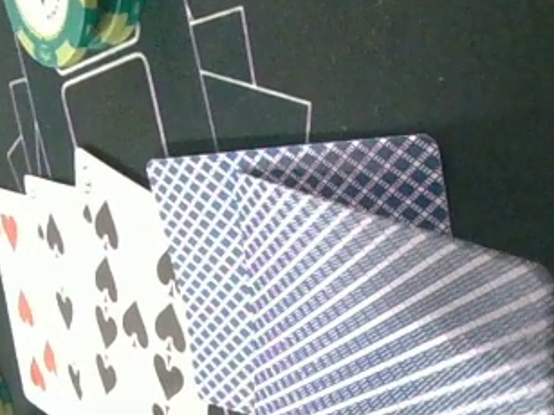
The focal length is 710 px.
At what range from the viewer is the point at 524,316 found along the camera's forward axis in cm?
9.2

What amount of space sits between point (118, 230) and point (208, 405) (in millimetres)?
53

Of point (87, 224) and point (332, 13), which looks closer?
point (332, 13)

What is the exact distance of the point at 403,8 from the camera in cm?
11.4

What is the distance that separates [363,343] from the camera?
0.118 m

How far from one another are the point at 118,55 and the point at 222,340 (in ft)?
0.243

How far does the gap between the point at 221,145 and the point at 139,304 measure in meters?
0.061

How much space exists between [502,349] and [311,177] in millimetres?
54

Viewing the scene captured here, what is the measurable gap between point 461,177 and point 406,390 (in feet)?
0.116

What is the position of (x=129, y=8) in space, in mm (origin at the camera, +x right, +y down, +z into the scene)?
(-32, -44, 165)

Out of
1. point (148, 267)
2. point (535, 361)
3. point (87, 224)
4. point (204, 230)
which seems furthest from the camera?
point (87, 224)

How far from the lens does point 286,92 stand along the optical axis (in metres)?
0.139

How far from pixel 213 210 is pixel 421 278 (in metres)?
0.067

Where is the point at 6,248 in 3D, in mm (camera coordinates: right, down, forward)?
(-95, 15, 265)

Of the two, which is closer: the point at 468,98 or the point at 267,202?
the point at 468,98

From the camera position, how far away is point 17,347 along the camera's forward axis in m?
0.280

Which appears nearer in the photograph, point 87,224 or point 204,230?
point 204,230

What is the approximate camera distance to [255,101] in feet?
0.478

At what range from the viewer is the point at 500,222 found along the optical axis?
4.21 inches

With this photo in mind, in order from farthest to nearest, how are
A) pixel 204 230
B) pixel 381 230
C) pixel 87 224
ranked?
pixel 87 224
pixel 204 230
pixel 381 230

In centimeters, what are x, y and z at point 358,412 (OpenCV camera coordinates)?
(1.4, 3.6, 12.3)

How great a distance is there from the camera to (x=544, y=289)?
0.092m

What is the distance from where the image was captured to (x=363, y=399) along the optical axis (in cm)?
12.1
